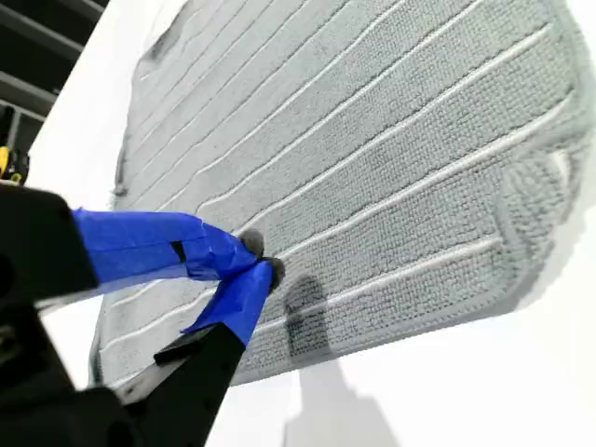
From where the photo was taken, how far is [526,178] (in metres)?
0.111

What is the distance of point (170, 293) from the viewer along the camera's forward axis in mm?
220

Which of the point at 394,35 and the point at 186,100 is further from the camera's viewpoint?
the point at 186,100

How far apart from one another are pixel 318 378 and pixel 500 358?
0.062m

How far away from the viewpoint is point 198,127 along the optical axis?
265 mm

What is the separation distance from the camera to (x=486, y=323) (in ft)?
0.362

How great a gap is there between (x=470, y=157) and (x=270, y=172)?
9.4cm

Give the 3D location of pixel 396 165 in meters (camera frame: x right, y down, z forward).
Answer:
(0.032, -0.020, 0.143)

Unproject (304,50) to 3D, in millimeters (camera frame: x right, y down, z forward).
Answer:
(1, -82, 202)

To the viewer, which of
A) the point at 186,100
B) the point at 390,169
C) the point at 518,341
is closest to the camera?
the point at 518,341

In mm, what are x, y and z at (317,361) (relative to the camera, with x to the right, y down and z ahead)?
(5, 48, 146)

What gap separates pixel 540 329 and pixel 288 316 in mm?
87

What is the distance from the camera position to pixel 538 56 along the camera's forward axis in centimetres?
12.0

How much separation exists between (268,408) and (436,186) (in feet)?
0.329

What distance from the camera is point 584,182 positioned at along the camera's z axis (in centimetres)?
10.2

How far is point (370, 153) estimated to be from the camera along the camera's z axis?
0.153 meters

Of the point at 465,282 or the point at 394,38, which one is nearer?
the point at 465,282

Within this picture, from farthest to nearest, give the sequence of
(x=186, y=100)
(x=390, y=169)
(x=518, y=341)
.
(x=186, y=100) > (x=390, y=169) > (x=518, y=341)

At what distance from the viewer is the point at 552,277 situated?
4.02 inches

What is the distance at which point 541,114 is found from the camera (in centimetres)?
11.4

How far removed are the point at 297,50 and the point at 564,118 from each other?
132mm

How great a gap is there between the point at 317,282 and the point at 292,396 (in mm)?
41
